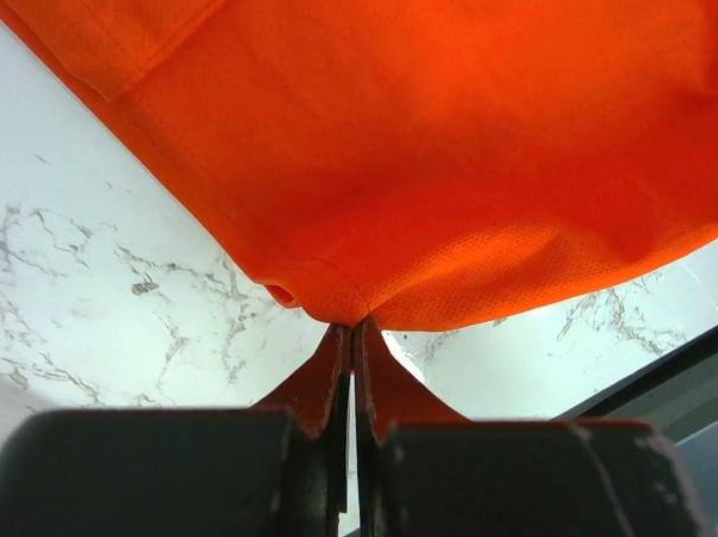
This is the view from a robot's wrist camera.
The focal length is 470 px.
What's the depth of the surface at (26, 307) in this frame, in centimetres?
18.6 centimetres
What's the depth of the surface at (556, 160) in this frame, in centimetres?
19.4 centimetres
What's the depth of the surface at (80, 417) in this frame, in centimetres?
3.4 centimetres
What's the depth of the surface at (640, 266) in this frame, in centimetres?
17.9 centimetres
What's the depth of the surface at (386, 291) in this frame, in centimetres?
14.5 centimetres
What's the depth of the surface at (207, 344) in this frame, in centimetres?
22.3 centimetres
